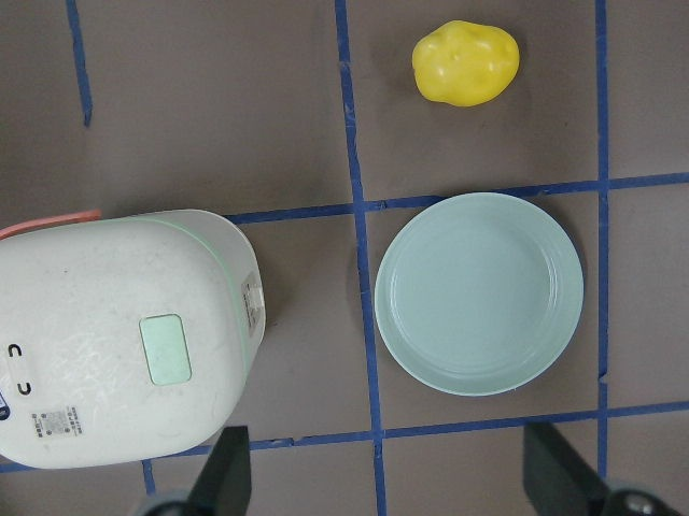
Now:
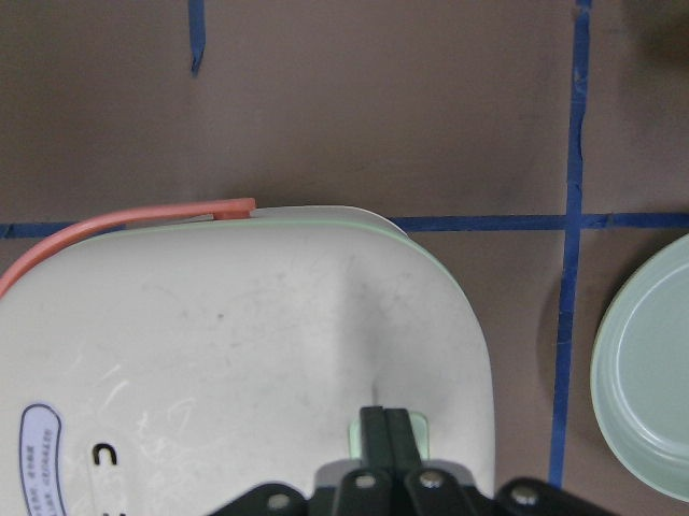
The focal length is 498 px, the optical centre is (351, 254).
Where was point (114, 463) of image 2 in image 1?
[20, 354]
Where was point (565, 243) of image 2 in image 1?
[356, 222]
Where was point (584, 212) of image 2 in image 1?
[365, 200]
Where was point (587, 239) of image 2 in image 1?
[370, 218]
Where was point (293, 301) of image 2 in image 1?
[102, 261]
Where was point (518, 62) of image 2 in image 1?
[306, 103]
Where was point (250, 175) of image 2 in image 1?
[133, 193]
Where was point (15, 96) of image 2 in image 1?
out of view
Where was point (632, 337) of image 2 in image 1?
[405, 283]
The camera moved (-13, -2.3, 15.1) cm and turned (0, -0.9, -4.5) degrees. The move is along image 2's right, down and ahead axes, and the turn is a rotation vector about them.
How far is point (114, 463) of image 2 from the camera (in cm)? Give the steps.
Match in image 1: (20, 354)
Lens distortion: small
Corrected for the turn = (20, 354) rotated by (0, 0.9, 4.5) degrees = (24, 327)
Disparity in y = 327 - 463 = -136 px
Pixels from centre = 327 - 254 = 73 px
Depth = (focal length * move down - pixels from centre * move ahead) / disparity = (498 * (-2.3) - 73 * 15.1) / (-136) = (-1145.4 - 1102.3) / (-136) = -2247.7 / (-136) = 16.5 cm
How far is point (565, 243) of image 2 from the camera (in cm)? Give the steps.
Match in image 1: (356, 222)
Lens distortion: small
Corrected for the turn = (356, 222) rotated by (0, 0.9, 4.5) degrees = (366, 223)
Disparity in x = 366 - 565 = -199 px
Pixels from centre = 366 - 351 = 15 px
Depth = (focal length * move right - pixels from centre * move ahead) / disparity = (498 * (-13) - 15 * 15.1) / (-199) = (-6474 - 226.5) / (-199) = -6700.5 / (-199) = 33.7 cm
